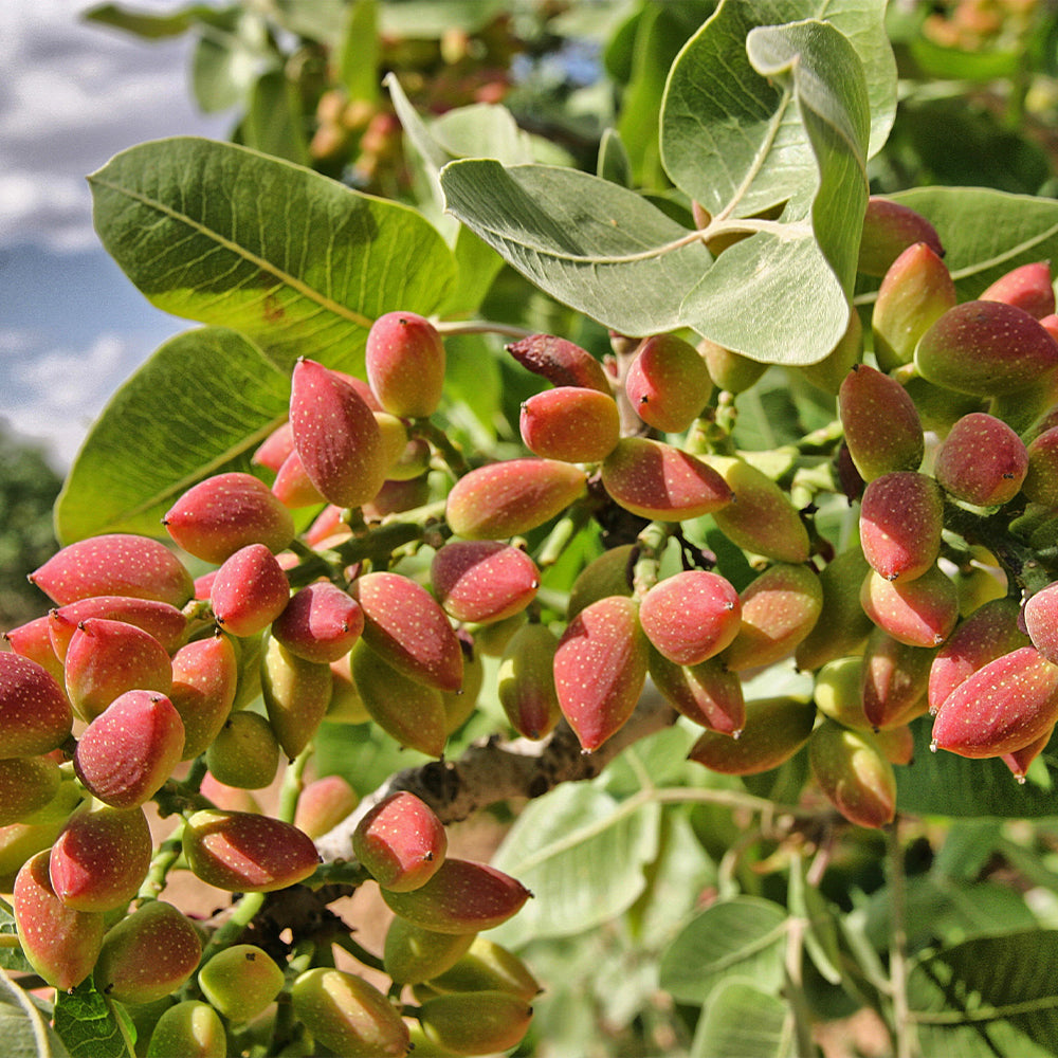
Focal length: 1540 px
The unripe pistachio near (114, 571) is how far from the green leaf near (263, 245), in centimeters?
Best guess: 6.6 centimeters.

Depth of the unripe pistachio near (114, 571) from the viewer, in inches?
Roughly 8.1 inches.

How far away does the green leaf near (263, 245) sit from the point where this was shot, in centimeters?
I'd say 24.6 centimeters.

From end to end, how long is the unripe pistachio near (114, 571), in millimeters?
Roughly 22 millimeters.

